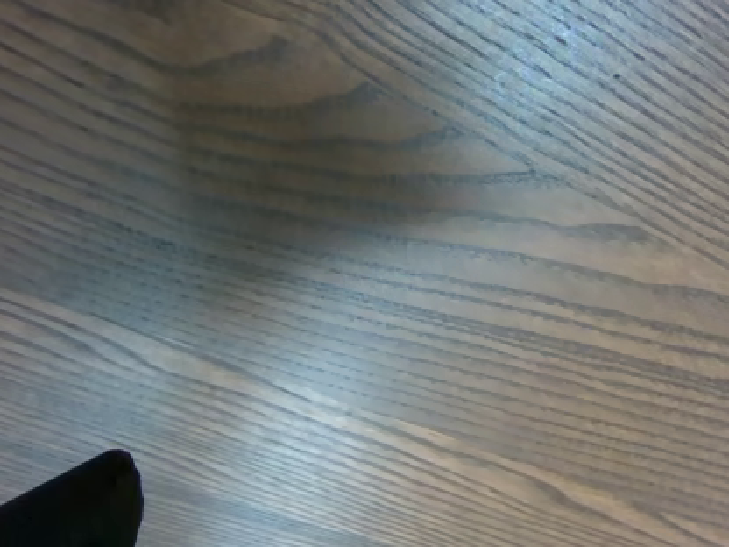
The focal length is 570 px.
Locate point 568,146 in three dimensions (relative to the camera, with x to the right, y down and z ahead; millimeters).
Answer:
(72, -45, 195)

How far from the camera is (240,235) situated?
0.690 feet

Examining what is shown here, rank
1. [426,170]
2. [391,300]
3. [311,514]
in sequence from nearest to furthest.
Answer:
[426,170]
[391,300]
[311,514]

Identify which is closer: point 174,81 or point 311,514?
point 174,81

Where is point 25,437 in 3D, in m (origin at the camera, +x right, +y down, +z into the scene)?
(-0.139, 0.068, 0.250)

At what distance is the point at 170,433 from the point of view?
0.249m

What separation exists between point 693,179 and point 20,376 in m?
0.269

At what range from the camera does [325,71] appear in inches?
7.31

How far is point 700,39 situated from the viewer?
178 millimetres

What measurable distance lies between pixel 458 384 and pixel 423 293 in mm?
47

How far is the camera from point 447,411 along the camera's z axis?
0.244m

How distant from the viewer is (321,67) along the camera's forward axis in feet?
0.608

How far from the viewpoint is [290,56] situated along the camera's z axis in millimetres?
184

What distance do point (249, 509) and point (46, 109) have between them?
18.5 centimetres

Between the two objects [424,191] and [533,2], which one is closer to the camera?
[533,2]

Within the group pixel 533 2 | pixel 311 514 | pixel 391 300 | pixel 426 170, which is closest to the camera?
pixel 533 2

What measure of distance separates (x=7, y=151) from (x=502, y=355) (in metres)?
0.190

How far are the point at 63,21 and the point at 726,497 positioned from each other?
34.5 centimetres

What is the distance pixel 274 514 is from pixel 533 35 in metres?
0.231

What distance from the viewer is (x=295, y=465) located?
0.844ft

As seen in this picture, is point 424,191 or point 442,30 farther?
point 424,191

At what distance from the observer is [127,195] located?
20.5 centimetres

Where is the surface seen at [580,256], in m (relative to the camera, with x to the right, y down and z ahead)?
(0.084, -0.006, 0.213)
